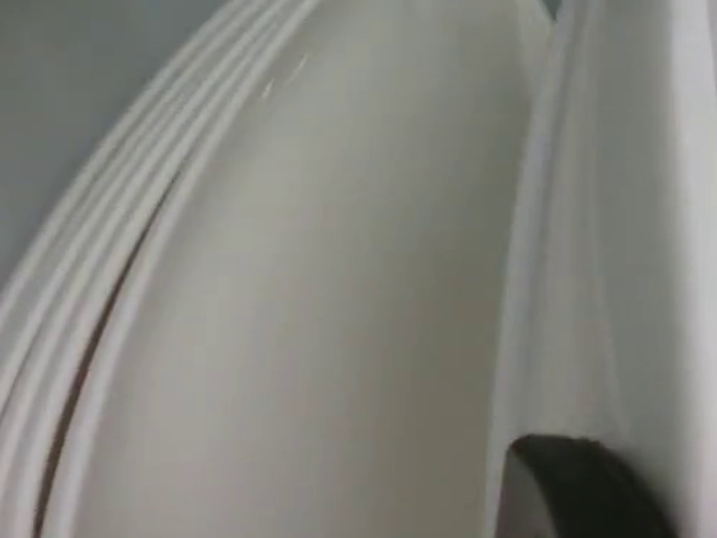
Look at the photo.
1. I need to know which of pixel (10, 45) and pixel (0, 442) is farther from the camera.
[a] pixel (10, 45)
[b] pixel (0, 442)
[a]
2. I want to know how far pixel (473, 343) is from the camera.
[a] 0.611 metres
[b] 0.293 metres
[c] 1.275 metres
[b]
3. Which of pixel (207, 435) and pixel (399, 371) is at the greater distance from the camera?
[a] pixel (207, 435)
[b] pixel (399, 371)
[b]
